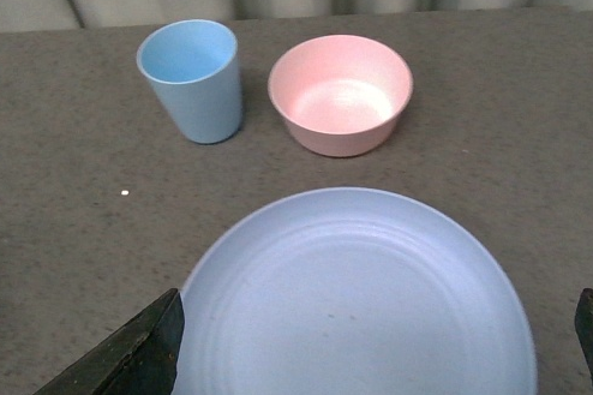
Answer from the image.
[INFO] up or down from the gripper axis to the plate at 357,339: down
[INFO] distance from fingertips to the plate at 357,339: 22 cm
